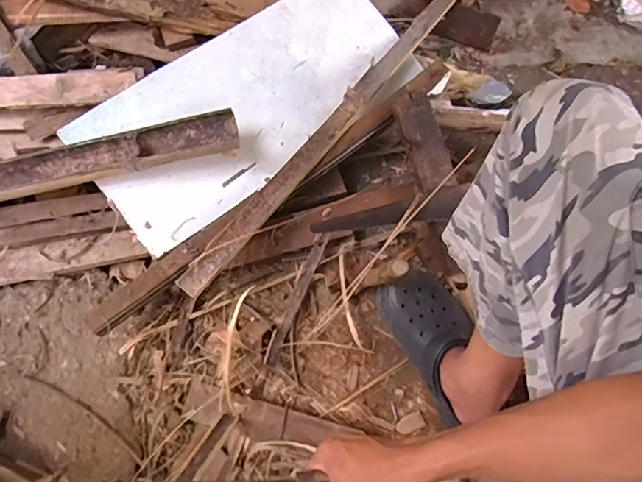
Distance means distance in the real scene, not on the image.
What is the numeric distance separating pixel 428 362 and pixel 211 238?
0.378 meters

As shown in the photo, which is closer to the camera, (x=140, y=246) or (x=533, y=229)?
(x=533, y=229)

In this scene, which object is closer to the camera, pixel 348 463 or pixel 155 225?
pixel 348 463

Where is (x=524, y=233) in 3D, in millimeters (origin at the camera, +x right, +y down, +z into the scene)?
(197, -8, 484)

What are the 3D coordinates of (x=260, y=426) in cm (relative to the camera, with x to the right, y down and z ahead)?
(-9.1, 28.0, 75.8)

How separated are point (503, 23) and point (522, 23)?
1.49 inches

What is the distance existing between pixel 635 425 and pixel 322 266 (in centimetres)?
52.9

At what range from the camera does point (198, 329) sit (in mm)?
810

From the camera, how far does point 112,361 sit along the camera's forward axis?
0.817m

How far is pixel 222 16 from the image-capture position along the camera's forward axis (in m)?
0.899

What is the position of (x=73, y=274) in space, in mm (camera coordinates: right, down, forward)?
(-432, 59, 849)

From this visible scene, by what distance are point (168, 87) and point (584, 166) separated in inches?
26.60

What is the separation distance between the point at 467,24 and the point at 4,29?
0.882 m

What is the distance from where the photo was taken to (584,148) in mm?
438

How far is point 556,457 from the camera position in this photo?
0.414 metres

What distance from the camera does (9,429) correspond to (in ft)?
2.533

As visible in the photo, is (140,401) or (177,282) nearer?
(177,282)

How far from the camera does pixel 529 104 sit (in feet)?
1.499

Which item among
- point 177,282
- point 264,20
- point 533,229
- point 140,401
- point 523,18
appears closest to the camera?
point 533,229

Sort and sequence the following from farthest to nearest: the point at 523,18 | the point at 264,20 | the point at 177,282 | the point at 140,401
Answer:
the point at 523,18
the point at 264,20
the point at 140,401
the point at 177,282

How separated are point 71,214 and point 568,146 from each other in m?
0.756

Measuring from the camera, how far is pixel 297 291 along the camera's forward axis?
0.827 meters

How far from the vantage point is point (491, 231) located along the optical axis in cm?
57.2
